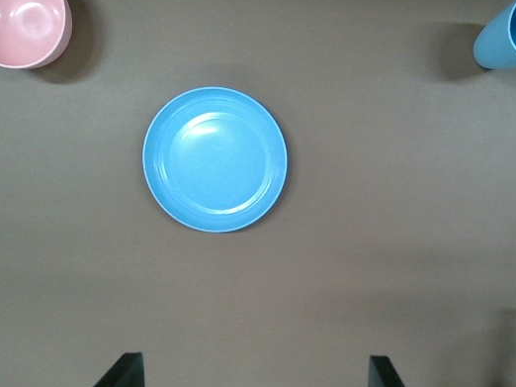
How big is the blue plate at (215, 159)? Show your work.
Physical span: about 20.3 cm
Opposite edges: (141, 160), (288, 160)
Span in pixels = 288 - 141 = 147 px
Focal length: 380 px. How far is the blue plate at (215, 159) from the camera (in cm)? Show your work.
Depth = focal length * physical span / span in pixels = 380 * 20.3 / 147 = 52.5 cm
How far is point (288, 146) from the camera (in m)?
0.549
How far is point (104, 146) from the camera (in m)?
0.543
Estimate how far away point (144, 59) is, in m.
0.524
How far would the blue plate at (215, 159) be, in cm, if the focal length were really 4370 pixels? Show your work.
Depth = focal length * physical span / span in pixels = 4370 * 20.3 / 147 = 603.5 cm
